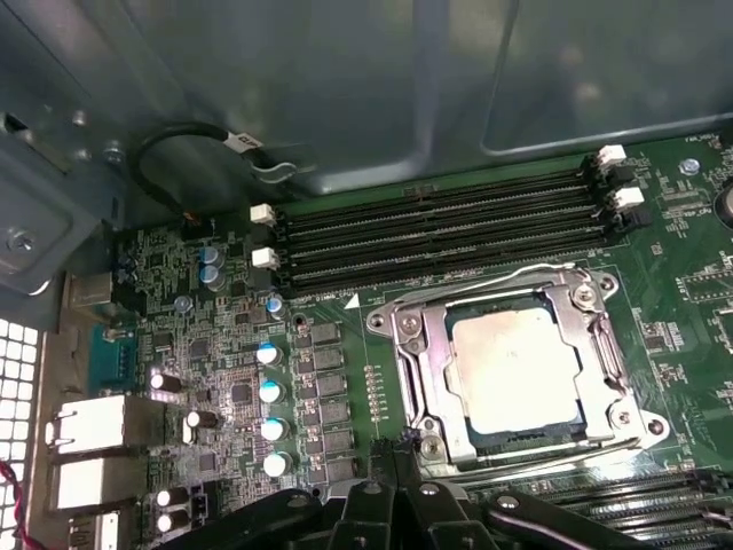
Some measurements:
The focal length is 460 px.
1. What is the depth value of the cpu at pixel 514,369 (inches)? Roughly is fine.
7
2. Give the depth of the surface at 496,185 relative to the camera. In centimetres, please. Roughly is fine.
20
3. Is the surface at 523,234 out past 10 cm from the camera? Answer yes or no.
yes
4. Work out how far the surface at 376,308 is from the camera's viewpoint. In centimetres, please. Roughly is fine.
19
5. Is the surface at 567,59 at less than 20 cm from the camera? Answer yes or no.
yes
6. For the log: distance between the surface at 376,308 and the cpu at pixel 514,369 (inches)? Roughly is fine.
2
